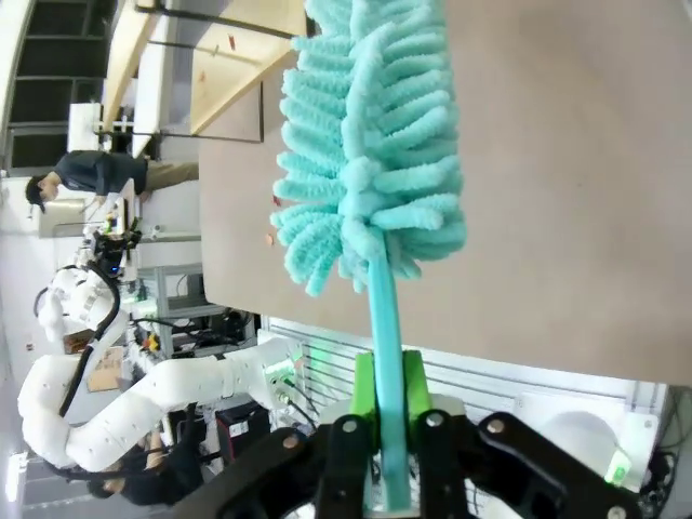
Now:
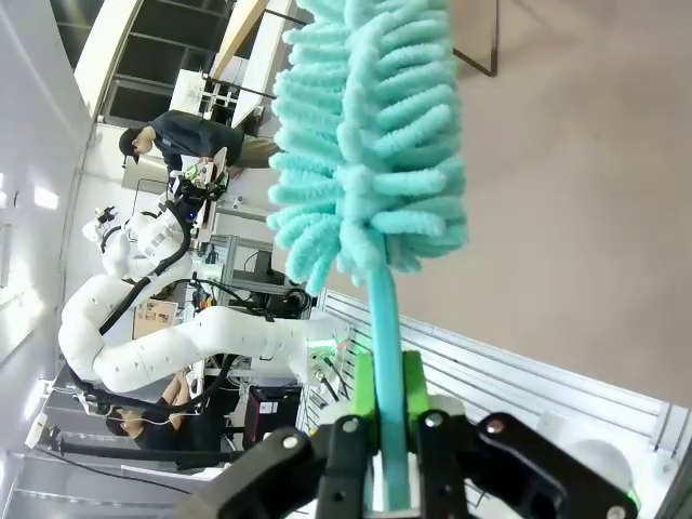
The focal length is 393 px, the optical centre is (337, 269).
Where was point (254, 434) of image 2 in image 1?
[232, 455]
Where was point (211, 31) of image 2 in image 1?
[95, 57]
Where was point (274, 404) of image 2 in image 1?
[243, 425]
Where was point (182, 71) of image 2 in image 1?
[73, 106]
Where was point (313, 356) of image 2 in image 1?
[272, 381]
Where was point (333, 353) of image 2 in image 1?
[292, 372]
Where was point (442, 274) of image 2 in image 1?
hidden
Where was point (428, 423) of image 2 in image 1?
on the gripper
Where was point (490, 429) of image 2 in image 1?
on the gripper
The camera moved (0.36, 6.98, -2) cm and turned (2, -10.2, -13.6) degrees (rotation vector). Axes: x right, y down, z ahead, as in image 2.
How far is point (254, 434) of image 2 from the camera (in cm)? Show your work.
Same point in image 1: (232, 455)
Lens distortion: too large to triangulate
Depth by eye ≈ 214.3 cm
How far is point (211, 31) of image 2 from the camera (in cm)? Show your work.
Same point in image 1: (95, 57)
Lens distortion: too large to triangulate
Depth by eye ≈ 591.4 cm
